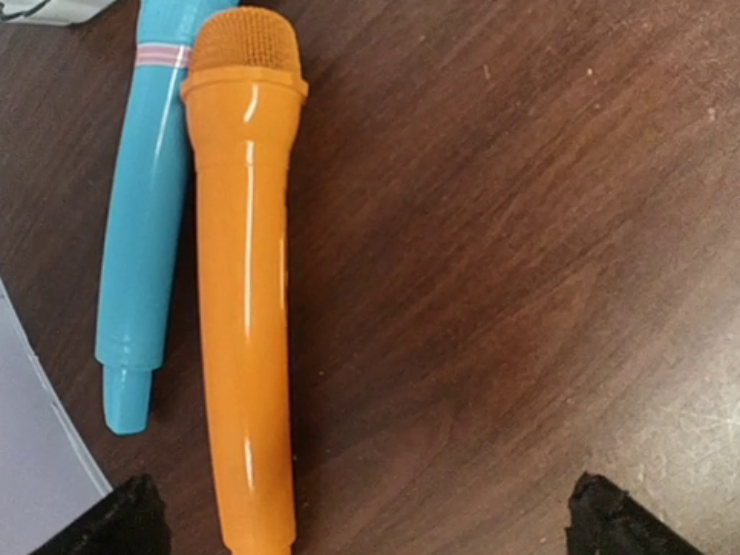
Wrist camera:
1. Should a hand pushing the orange toy microphone toward the gripper rest on its right side, camera's view?
no
2. If the gripper must move toward the orange toy microphone, should it shift left or right in this view?
left
